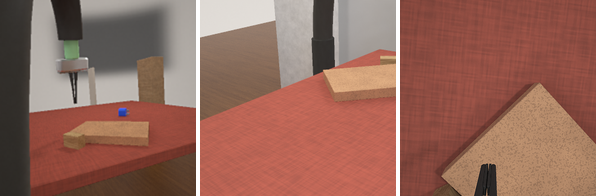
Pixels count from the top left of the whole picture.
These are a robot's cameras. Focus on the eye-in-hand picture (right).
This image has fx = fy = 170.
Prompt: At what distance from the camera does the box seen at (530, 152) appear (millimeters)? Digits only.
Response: 221

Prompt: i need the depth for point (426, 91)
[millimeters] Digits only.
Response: 232

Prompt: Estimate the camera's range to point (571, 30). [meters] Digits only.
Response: 0.24

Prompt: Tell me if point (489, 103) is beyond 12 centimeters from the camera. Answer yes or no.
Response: yes

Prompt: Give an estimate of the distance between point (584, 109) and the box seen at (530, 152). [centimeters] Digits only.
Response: 11

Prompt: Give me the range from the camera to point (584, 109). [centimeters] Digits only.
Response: 25

